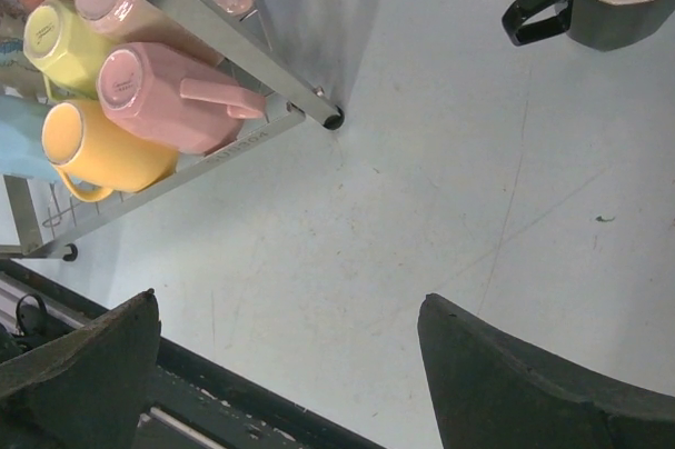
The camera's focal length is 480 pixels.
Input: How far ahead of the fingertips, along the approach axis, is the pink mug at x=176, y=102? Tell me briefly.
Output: Close to 0.241 metres.
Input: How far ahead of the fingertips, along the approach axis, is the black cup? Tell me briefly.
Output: Close to 0.214 metres.
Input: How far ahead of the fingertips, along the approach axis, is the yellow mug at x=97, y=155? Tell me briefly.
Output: Close to 0.237 metres.
